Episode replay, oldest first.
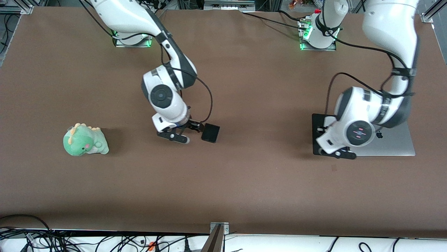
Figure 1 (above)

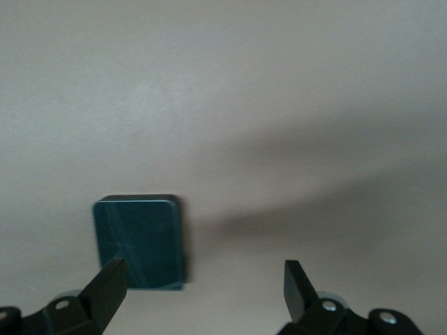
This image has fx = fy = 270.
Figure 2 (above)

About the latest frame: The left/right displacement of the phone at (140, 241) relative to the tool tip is 6 cm to the left.
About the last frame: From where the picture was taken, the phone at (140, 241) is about 23 cm away.
